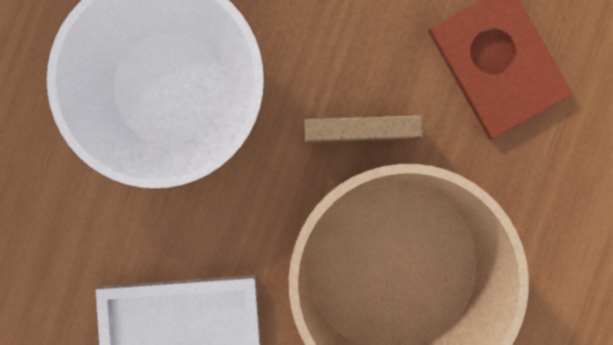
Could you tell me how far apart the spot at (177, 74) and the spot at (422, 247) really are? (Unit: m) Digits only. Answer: 0.149
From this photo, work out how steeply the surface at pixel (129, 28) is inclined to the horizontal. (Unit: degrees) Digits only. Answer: 58
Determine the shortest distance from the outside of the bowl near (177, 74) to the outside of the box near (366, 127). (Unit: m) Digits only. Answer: 0.024
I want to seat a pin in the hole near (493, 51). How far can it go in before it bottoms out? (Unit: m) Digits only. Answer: 0.006
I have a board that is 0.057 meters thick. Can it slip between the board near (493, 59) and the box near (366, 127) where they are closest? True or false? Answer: False.
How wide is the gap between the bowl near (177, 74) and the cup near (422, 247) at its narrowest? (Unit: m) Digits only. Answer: 0.043
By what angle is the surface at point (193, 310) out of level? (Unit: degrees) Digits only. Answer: 0
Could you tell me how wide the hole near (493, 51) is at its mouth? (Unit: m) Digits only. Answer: 0.023
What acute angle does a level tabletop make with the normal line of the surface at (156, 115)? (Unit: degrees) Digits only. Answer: 90
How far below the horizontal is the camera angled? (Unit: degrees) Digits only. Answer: 90
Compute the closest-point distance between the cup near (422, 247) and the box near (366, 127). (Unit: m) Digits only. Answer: 0.014
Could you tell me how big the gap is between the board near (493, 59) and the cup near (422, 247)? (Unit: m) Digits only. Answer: 0.033
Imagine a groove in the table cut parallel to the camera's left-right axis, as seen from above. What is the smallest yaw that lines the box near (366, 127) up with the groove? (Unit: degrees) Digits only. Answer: 2
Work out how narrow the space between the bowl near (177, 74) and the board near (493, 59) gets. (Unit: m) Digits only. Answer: 0.090
